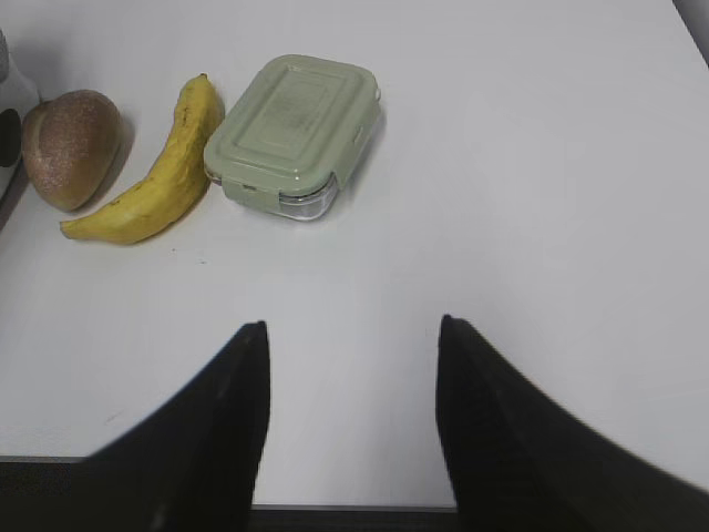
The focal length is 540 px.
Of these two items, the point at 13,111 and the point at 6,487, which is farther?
the point at 13,111

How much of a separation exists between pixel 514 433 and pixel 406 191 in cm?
37.4

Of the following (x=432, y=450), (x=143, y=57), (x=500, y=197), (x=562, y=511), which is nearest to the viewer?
(x=562, y=511)

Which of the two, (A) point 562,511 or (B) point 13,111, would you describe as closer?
(A) point 562,511

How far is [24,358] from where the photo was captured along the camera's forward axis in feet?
1.245

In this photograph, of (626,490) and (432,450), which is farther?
(432,450)

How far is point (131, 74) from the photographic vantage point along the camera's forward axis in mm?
547

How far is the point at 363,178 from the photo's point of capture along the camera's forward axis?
1.488ft

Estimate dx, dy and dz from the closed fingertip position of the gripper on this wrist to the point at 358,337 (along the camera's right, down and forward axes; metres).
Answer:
(0.002, 0.038, 0.252)

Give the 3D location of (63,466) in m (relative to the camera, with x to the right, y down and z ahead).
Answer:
(-0.180, 0.135, 0.336)

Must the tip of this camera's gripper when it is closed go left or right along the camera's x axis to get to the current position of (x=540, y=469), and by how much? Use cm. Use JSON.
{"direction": "right", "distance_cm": 2.4}

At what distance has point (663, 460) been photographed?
1.043 ft

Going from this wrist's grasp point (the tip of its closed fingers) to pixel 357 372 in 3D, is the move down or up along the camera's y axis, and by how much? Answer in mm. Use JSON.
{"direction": "down", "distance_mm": 58}

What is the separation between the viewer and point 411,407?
13.55 inches

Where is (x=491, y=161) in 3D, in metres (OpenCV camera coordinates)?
(0.112, -0.071, 0.455)

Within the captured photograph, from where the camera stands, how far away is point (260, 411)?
0.360 feet

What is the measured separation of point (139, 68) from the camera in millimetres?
552

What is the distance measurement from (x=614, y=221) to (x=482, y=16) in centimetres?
27.7

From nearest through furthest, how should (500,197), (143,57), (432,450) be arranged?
1. (432,450)
2. (500,197)
3. (143,57)

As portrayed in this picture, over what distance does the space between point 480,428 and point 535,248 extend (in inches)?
13.22

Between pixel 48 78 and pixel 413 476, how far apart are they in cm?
51.3

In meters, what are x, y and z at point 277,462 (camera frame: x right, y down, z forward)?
(-0.048, 0.131, 0.330)

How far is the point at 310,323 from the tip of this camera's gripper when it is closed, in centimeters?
26.4

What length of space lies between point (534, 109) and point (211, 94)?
28.7cm

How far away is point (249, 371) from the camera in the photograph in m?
0.099

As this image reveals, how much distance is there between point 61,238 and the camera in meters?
0.437

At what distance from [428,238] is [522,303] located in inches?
3.29
